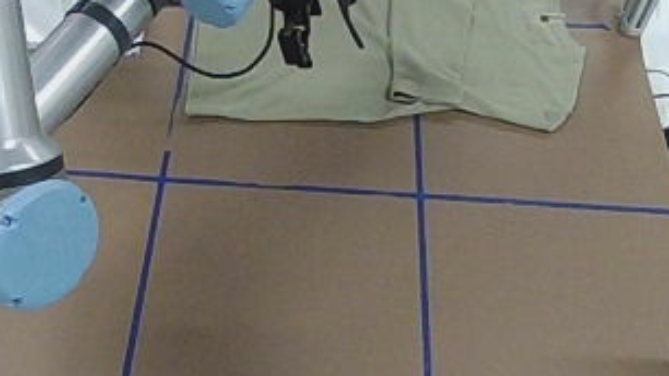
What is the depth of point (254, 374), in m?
1.065
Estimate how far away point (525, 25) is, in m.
1.443
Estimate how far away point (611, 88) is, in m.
1.361
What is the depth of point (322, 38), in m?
1.431
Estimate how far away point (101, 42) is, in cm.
89.7
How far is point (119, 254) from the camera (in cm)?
117.4
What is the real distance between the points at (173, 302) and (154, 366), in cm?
9.8
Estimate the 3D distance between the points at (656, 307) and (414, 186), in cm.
37.9
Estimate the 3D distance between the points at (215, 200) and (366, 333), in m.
0.309
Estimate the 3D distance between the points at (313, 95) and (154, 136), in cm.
27.4
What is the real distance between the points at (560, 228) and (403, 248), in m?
0.239
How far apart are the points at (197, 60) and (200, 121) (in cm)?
14.0
